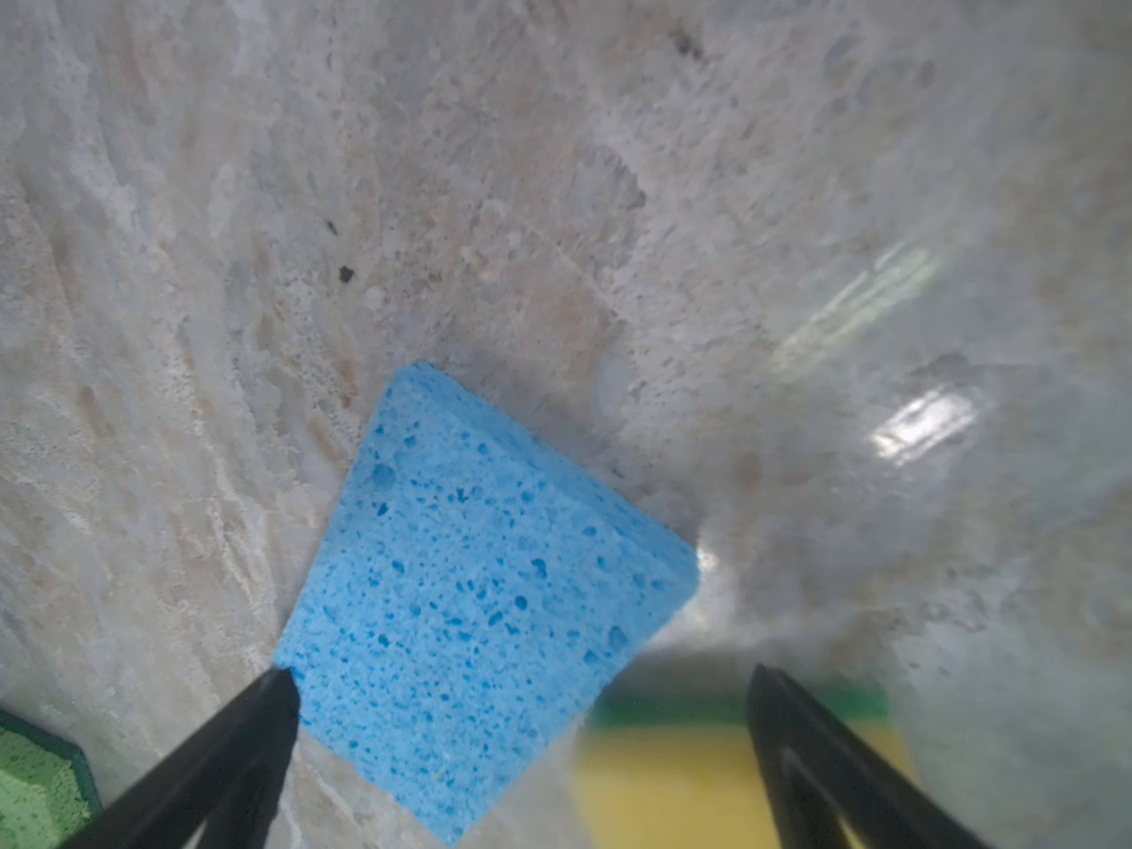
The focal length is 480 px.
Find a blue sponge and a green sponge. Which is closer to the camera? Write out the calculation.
Blue sponge: at (494, 581), depth ≈ 10.7 cm
Green sponge: at (22, 770), depth ≈ 22.5 cm
Comparison: 10.7 < 22.5
Closer: blue sponge
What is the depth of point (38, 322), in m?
0.147
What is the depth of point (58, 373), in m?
0.152
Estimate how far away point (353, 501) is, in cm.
11.4
